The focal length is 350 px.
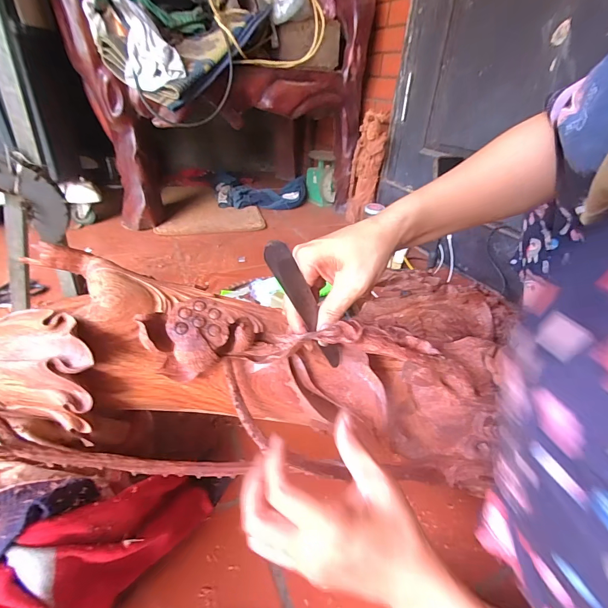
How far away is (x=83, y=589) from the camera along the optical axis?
0.28 metres

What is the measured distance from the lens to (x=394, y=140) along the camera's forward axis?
3.830 ft

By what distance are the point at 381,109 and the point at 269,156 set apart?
0.84 metres

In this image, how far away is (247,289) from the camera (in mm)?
769

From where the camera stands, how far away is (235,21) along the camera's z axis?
0.96 metres

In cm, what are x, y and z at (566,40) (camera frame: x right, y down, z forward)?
(51.0, -51.2, 67.7)

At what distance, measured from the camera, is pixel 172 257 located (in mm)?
997

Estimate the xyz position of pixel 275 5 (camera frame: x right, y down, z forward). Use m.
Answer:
(-0.082, -0.847, 0.990)

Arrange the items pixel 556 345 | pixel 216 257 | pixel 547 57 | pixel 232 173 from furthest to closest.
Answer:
1. pixel 232 173
2. pixel 216 257
3. pixel 547 57
4. pixel 556 345

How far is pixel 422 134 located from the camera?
1146 mm

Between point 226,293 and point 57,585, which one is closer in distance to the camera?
point 57,585

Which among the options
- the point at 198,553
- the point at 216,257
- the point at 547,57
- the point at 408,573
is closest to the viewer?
the point at 408,573

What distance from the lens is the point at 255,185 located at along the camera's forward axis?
1629 millimetres

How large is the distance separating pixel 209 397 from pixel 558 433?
10.63 inches

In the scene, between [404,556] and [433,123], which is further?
[433,123]

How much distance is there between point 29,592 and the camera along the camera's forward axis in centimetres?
24.8

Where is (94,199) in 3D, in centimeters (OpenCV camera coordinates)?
(-65.0, -32.4, 108.3)

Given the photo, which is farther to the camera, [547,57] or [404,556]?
[547,57]

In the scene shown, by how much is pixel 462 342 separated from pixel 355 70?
1085 mm

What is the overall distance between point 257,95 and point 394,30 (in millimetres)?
470

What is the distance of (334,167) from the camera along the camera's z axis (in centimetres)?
136.7

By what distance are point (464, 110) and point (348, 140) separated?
391mm

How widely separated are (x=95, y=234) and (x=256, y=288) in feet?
2.09
